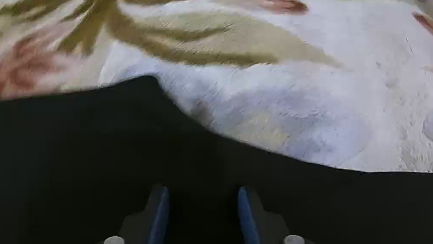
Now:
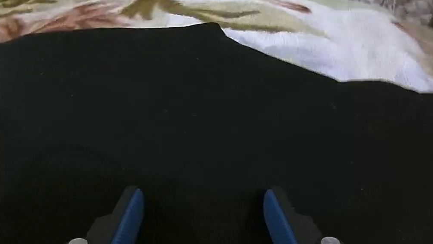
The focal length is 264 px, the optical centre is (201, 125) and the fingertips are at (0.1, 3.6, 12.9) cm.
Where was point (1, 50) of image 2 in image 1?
out of view
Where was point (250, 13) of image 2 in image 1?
[215, 31]
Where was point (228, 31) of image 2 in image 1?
[181, 68]
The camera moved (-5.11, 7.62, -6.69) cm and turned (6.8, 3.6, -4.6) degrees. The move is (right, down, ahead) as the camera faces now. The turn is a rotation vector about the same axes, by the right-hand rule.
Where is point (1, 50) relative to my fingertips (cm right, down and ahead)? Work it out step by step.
Match in image 1: out of view, so can't triangulate
Estimated depth ≈ 21.7 cm
Right of the camera ≈ -21.8 cm
Down from the camera ≈ -8.2 cm
From the fingertips = (right, down, depth) − fingertips = (-21.8, -8.2, 21.7) − (0.1, 3.6, 12.9) = (-21.9, -11.8, 8.8) cm
If I closed now, would that point be between the fingertips? no
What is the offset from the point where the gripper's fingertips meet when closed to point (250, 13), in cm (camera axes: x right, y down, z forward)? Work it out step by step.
Match in image 1: (215, 31)
Lens distortion: too large to triangulate
Estimated depth ≈ 27.3 cm
Right of the camera ≈ 5.4 cm
Down from the camera ≈ -12.5 cm
From the fingertips = (right, down, depth) − fingertips = (5.4, -12.5, 27.3) − (0.1, 3.6, 12.9) = (5.3, -16.1, 14.4) cm
If I closed now, would that point be between the fingertips? no
